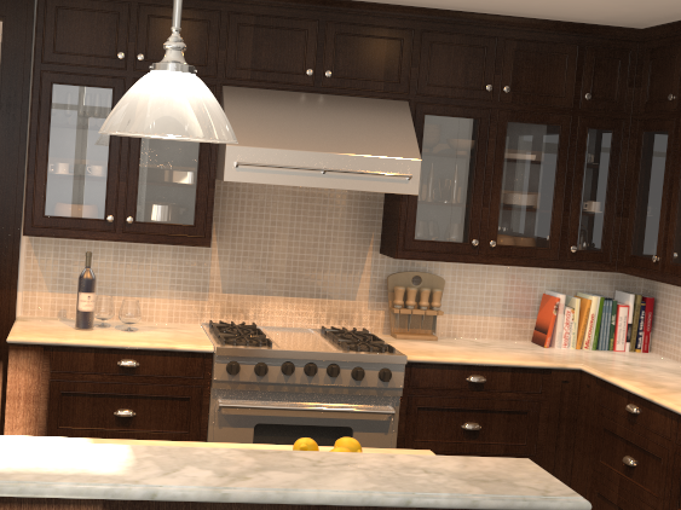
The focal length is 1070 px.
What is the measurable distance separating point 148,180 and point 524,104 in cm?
193

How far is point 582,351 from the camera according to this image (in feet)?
18.9

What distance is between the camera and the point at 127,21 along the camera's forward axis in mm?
4986

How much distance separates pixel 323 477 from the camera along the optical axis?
2350 mm

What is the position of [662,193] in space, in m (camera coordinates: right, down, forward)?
(1.55, -0.30, 5.32)

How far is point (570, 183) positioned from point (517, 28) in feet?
2.73

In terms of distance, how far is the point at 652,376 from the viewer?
5157 mm

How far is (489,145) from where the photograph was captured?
215 inches

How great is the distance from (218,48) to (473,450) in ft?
7.55

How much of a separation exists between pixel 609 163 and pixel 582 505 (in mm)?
3496

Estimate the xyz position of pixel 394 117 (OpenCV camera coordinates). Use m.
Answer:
(0.26, -0.67, 5.23)

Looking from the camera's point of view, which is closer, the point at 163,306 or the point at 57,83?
the point at 57,83

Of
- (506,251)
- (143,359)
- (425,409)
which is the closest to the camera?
(143,359)

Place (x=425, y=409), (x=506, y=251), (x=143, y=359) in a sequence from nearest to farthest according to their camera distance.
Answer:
(x=143, y=359) < (x=425, y=409) < (x=506, y=251)

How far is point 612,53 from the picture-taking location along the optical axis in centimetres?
556

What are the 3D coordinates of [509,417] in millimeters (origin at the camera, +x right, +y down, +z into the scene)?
(817, 790, 5302)

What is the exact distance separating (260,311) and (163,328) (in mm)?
548

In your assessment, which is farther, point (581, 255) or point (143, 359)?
point (581, 255)

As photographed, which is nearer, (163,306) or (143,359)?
(143,359)

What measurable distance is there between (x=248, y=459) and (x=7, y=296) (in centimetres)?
320

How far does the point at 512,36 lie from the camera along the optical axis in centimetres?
543

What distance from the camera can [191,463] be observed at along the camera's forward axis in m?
2.36

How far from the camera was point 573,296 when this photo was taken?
597cm
